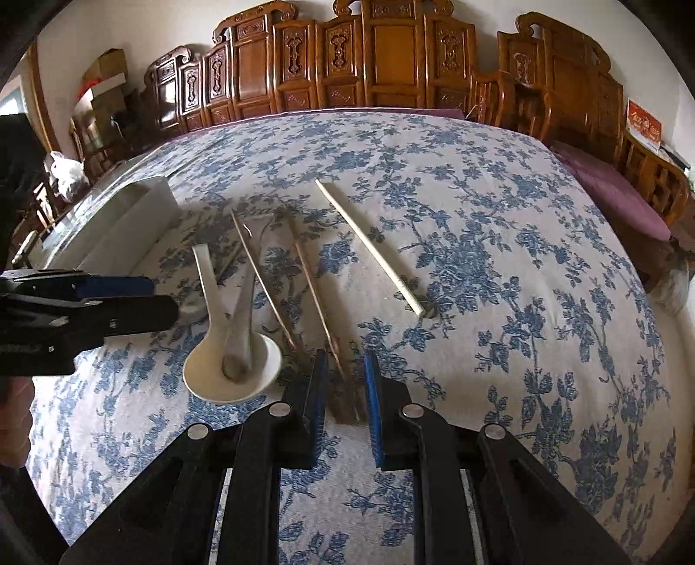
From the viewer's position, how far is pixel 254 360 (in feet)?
0.473

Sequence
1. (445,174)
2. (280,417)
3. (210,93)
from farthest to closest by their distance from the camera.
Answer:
(210,93) → (445,174) → (280,417)

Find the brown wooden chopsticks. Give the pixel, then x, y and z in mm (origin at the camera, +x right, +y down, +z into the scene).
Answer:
(319,304), at (-17, 7, 172)

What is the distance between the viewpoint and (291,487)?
103 millimetres

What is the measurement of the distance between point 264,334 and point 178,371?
67 millimetres

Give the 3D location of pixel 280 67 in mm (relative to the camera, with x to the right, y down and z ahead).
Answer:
(-315, -1090, 917)

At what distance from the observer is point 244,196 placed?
278 mm

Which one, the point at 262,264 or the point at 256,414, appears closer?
the point at 256,414

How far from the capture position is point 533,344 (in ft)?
0.449

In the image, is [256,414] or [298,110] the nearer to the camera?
[256,414]

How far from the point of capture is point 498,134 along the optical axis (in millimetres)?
395

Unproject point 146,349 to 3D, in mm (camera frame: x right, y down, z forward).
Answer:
(-152, 43, 159)

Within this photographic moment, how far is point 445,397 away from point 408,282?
8.1 cm

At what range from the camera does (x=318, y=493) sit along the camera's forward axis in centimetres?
10.1

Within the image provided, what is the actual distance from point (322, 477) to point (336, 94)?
131.2 cm

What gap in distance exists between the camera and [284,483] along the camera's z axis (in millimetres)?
105

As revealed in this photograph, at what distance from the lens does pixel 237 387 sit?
0.426ft

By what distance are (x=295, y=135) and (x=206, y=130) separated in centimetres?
117.3
